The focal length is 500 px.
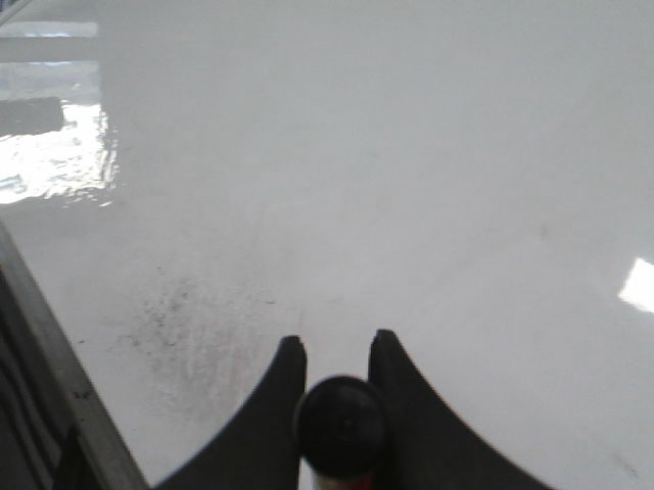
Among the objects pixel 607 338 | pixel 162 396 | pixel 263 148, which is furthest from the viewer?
pixel 263 148

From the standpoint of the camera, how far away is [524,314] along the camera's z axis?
26.8 centimetres

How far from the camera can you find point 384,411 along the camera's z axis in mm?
79

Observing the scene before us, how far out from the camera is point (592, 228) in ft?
0.912

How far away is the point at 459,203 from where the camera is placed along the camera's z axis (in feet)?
1.031

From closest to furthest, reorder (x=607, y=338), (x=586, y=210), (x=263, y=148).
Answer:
(x=607, y=338) < (x=586, y=210) < (x=263, y=148)

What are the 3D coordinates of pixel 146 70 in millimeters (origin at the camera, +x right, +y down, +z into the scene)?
(-189, -168, 516)

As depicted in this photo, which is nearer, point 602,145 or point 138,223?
point 602,145

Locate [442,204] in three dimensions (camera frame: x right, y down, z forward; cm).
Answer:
(7.1, -1.9, 31.8)

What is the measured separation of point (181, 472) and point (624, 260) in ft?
0.866

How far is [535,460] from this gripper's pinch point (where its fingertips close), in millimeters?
167

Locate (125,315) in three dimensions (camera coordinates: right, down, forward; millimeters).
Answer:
(-149, 59, 364)

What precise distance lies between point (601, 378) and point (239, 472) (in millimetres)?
230

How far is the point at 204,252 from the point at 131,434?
12.8cm

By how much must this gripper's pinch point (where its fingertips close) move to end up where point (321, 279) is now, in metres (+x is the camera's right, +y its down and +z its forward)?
(-0.007, -0.003, 0.206)

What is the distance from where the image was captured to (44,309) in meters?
0.391

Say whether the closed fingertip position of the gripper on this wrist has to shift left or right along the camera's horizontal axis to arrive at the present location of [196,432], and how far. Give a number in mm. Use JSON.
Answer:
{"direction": "left", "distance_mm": 81}

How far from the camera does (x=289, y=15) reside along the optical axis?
47.4cm

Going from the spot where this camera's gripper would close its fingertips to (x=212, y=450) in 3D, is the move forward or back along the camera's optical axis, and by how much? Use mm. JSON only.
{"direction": "back", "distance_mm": 47}

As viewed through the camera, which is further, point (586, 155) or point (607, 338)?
point (586, 155)

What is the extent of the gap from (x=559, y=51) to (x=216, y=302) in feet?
0.947

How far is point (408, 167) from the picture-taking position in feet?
1.123

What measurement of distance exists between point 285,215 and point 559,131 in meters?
0.188

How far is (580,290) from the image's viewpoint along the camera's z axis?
0.867 feet

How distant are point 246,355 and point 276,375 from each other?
232 mm

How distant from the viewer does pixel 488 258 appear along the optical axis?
0.952 ft

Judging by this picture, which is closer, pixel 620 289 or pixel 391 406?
pixel 391 406
